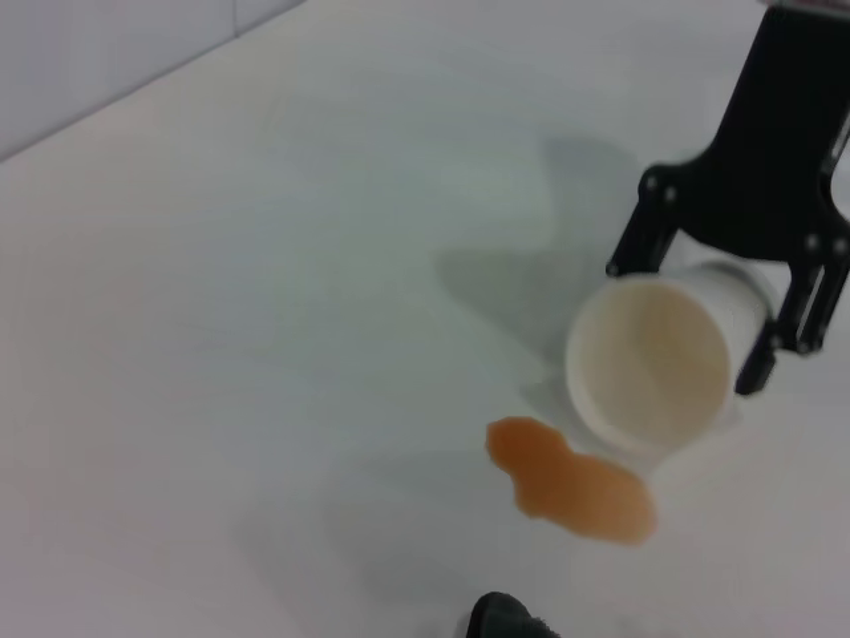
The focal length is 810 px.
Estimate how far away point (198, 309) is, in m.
0.389
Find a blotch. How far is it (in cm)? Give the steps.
Location: (574, 483)
Endpoints: (486, 440), (650, 534)
Span in pixels = √((650 − 486)² + (534 − 440)²) = 189 px
Physical span ≈ 7.4 cm
Depth = focal length × physical span ÷ span in pixels = 810 × 7.4 ÷ 189 = 31.7 cm
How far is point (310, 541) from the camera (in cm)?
30.0
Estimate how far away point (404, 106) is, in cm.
56.5
